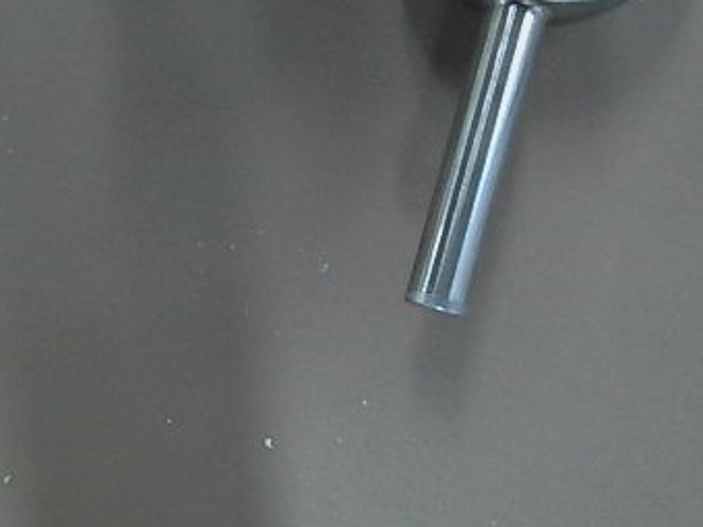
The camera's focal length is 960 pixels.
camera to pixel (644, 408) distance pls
13.3 in

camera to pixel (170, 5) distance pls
13.2 in

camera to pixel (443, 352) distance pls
13.3 in

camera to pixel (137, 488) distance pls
13.4 in

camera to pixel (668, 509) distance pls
13.3 in

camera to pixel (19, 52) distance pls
13.2 in

